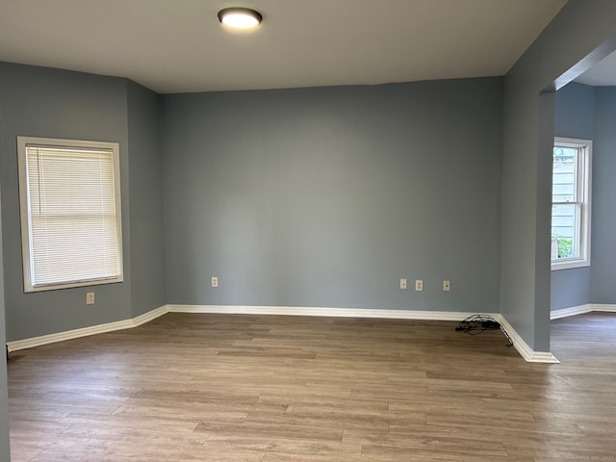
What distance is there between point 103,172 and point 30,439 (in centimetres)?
267

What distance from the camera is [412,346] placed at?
369 cm

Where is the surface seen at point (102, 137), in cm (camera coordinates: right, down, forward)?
(-208, -95, 417)

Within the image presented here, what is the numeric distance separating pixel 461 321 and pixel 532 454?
2.40 metres

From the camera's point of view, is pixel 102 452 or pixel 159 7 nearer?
pixel 102 452

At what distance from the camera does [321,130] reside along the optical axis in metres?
4.66

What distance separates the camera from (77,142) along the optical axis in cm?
404

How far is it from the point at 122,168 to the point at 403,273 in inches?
127

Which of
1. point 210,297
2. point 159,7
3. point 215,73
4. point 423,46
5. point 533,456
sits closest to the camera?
point 533,456

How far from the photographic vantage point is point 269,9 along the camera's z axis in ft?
9.12

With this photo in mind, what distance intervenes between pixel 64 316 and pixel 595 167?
601 centimetres

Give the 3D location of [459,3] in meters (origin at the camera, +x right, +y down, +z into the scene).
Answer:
(0.99, -1.48, 2.69)

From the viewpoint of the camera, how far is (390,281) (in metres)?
4.64

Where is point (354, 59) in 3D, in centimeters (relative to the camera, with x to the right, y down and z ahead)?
(42, -156, 374)

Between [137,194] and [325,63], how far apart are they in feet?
7.91

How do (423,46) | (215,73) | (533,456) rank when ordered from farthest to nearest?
(215,73) > (423,46) > (533,456)

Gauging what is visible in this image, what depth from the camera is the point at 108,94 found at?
13.7 ft

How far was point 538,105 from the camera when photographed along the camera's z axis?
3.17 meters

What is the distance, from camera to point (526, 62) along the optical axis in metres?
3.51

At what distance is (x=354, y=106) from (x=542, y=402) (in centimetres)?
331

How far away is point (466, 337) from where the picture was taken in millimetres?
3941

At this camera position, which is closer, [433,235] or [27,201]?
[27,201]

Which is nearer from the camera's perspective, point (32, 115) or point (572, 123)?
point (32, 115)
